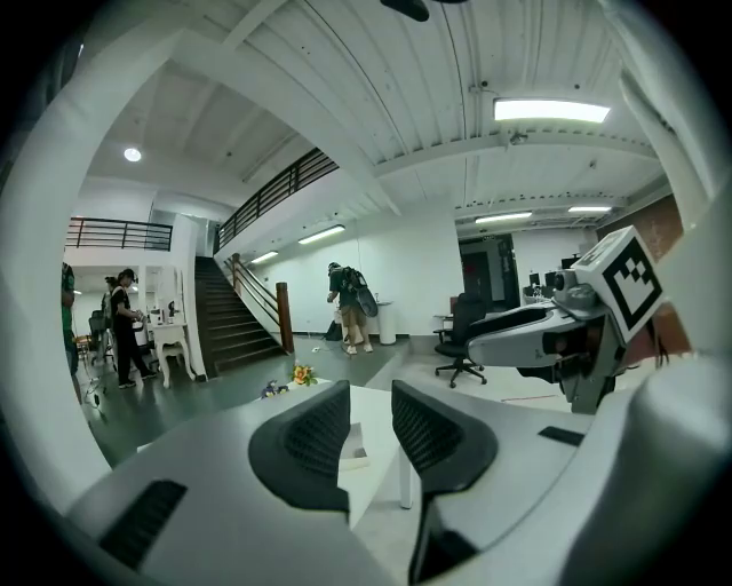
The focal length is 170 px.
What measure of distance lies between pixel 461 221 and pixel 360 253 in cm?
255.0

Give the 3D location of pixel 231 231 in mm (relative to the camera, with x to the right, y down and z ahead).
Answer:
(-4022, -1900, 4125)

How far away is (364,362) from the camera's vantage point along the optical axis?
227.0 cm

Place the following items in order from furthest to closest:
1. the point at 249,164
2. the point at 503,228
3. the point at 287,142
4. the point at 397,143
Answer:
the point at 503,228
the point at 249,164
the point at 287,142
the point at 397,143

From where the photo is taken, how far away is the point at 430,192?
2710mm

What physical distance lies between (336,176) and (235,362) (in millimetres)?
3233

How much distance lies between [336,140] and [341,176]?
104.9 cm

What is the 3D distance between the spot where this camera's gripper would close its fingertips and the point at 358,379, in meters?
1.893

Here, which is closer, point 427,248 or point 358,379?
point 358,379

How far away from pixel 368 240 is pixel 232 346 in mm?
3139

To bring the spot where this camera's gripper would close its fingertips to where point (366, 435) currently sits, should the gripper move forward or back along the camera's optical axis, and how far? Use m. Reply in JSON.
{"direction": "forward", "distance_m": 0.311}

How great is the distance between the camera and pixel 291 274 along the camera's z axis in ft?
13.890

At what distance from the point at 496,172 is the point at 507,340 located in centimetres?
330.4

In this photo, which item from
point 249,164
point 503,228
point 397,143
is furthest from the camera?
point 503,228

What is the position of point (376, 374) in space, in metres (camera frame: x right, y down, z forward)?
(0.093, 0.897, 1.870)

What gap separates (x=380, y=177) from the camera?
195.5 centimetres

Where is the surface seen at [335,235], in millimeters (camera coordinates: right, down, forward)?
(-739, -1373, 3714)

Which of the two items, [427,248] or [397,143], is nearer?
[397,143]

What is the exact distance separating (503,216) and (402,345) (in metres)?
3.128

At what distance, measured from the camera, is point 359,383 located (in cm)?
167.7

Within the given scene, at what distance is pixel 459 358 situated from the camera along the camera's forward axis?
2068 mm

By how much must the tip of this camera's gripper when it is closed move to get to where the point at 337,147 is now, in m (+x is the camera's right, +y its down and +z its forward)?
(-0.310, -1.526, 1.268)

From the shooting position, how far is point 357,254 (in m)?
3.498

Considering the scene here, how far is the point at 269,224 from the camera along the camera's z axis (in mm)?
3122

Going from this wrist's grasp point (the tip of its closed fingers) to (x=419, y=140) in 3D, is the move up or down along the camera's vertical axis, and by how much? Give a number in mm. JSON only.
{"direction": "up", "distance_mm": 1865}

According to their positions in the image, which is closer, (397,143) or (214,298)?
(397,143)

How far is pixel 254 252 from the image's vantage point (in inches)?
167.84
